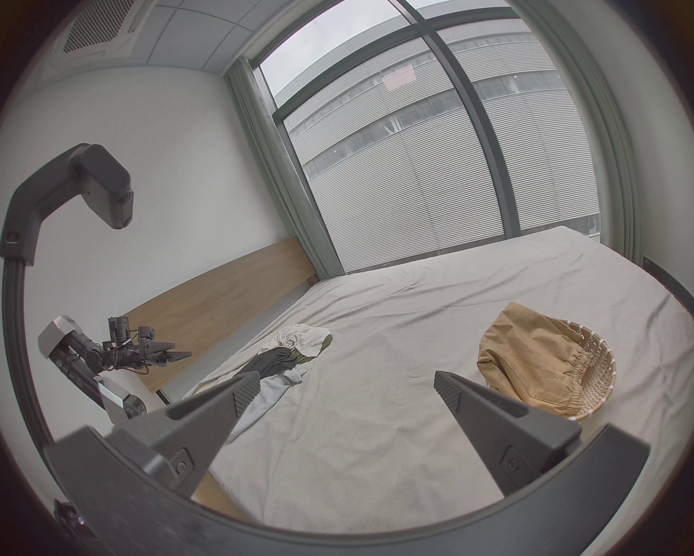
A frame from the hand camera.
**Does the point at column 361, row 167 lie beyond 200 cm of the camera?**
no

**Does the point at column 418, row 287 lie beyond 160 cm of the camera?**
no

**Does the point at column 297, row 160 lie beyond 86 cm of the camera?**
yes

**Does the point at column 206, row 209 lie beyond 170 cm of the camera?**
no

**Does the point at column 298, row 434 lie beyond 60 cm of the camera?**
no

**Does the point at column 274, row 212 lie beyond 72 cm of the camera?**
yes

